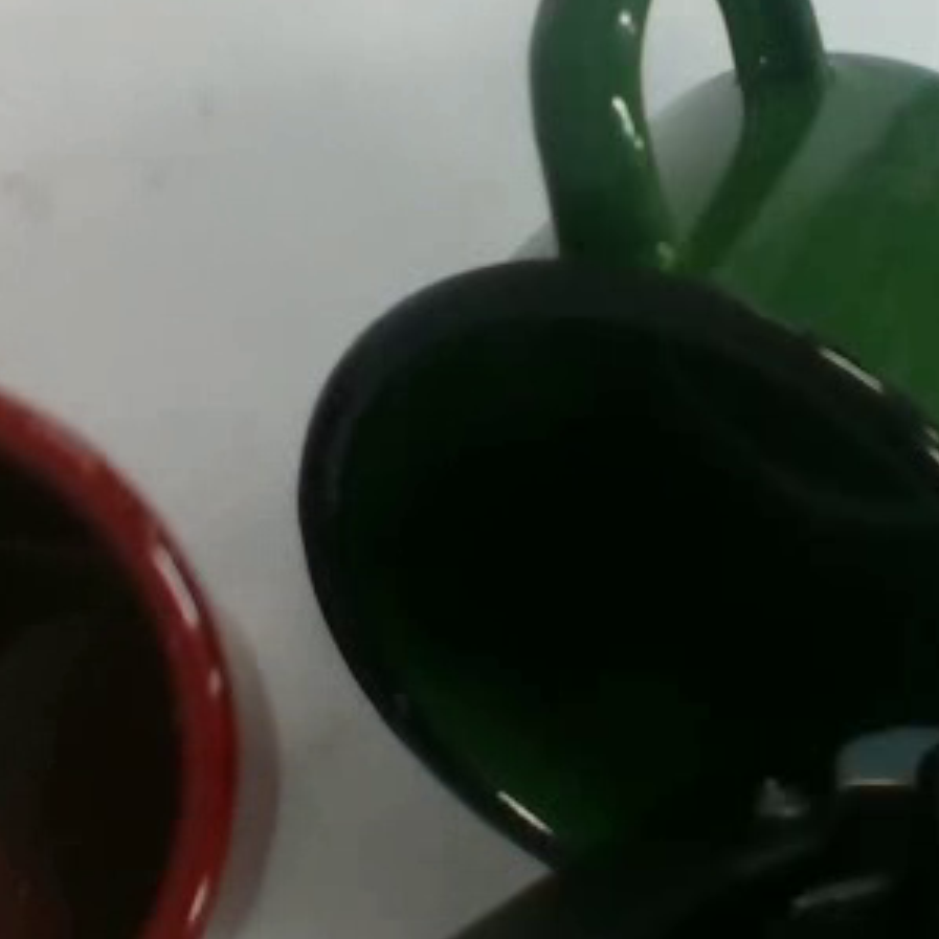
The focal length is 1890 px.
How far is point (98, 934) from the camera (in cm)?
28.5
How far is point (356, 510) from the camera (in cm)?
19.1
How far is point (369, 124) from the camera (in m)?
0.322
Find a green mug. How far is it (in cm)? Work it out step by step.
Position in the image: (714, 491)
Edges: (515, 837), (933, 78)
Size in pixels = sqrt((933 - 515)^2 + (837 - 78)^2) = 866 px
True size: about 9.7 cm
Distance = focal length * true size / size in pixels = 1890 * 9.7 / 866 = 21.2 cm
